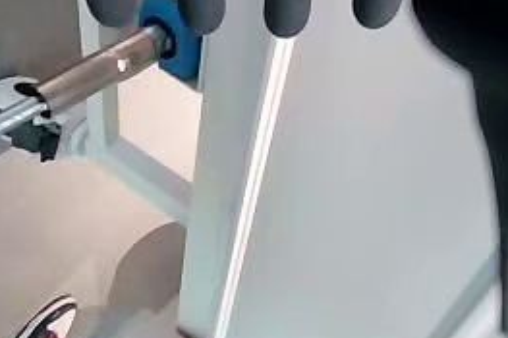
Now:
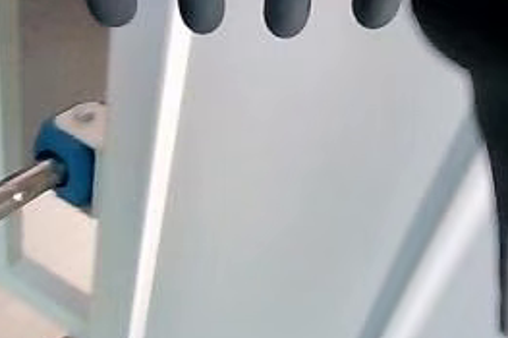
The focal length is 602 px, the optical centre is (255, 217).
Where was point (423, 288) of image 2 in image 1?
out of view
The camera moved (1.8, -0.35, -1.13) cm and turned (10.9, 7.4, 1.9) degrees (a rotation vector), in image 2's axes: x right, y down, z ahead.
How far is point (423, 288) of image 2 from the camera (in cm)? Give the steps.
Same point in image 1: out of view, so can't triangulate
Depth ≈ 22.8 cm
